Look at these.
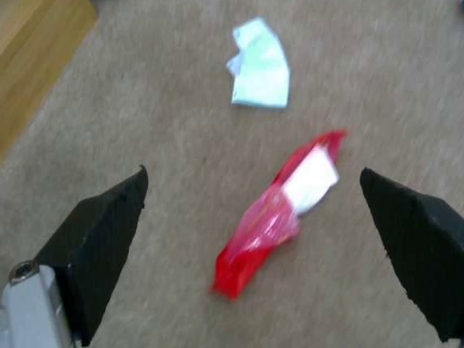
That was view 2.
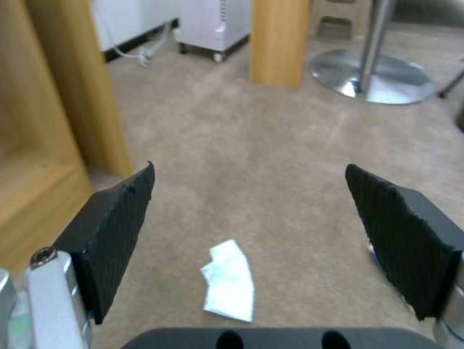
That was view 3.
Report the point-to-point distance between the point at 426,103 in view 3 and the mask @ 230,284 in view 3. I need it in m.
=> 1.046m
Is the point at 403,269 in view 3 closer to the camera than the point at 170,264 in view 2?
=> Yes
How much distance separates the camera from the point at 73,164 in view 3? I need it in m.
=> 0.575m
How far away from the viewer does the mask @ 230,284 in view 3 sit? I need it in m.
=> 0.462m
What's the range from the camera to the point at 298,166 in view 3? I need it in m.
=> 0.723m
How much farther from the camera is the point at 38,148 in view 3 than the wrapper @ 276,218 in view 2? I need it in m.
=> 0.293m
